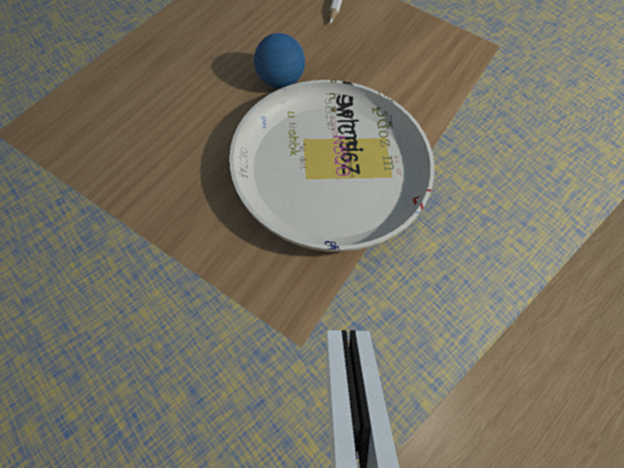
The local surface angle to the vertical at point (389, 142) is 89°.
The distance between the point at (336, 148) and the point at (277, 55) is 0.080 m.
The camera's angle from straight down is 25°.
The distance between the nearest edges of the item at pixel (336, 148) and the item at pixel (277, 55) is 0.005 m.
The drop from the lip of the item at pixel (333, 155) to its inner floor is 0.015 m.
